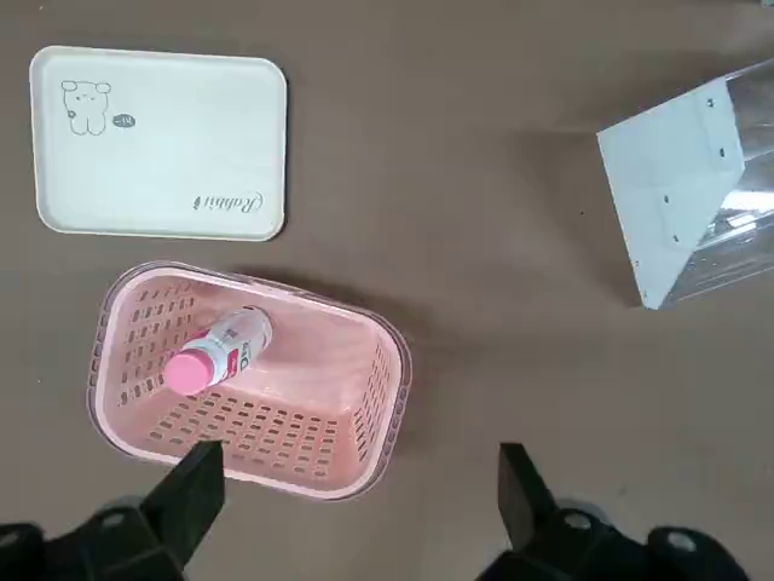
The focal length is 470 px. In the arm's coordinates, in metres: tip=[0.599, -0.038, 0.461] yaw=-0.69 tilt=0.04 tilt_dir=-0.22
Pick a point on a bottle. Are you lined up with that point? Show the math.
Bottle: pixel (219, 352)
Spot straight below the gripper: (373, 317)
Offset right in the picture: about -0.144 m
Offset up in the picture: about -0.031 m
Picture right, in the arm's axes = (cos(yaw), sin(yaw)) = (cos(-0.69), sin(-0.69)) = (0.771, -0.637)
Picture up, in the arm's axes = (-sin(yaw), cos(yaw)) = (0.637, 0.771)
Move = offset right * picture right + offset up * picture up = -0.144 * (0.771, -0.637) + (-0.031) * (0.637, 0.771) = (-0.131, 0.068) m
New position = tip + move = (0.599, -0.038) + (-0.131, 0.068) = (0.468, 0.030) m
Length of the move = sqrt((-0.131)^2 + 0.068^2) = 0.148 m
Lined up (within 0.02 m)? 0.148 >= 0.02, so no
